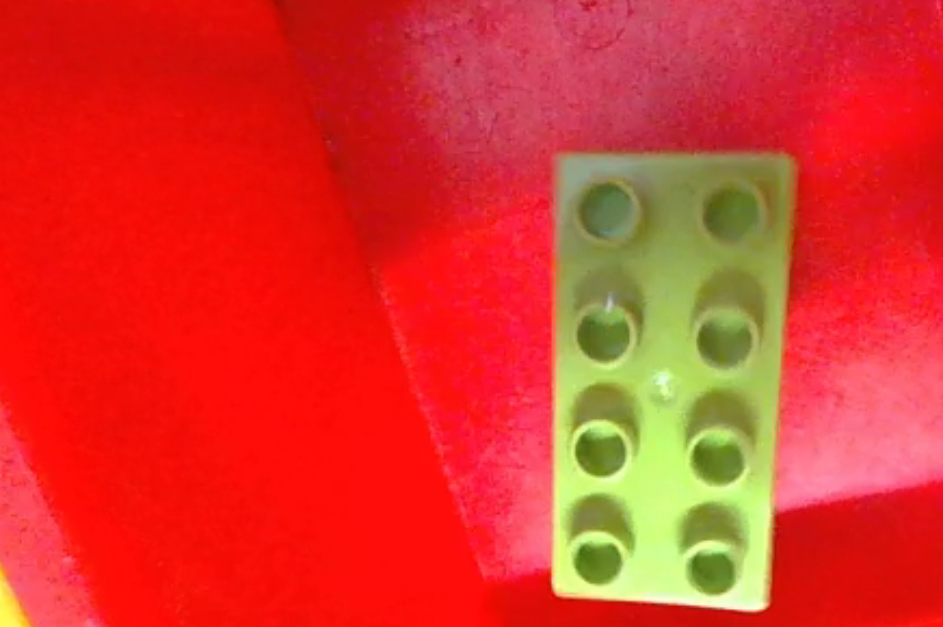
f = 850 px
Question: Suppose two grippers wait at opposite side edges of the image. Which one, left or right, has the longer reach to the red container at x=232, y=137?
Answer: right

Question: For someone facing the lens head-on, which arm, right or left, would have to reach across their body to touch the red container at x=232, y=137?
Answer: left

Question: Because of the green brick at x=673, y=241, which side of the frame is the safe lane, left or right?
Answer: left

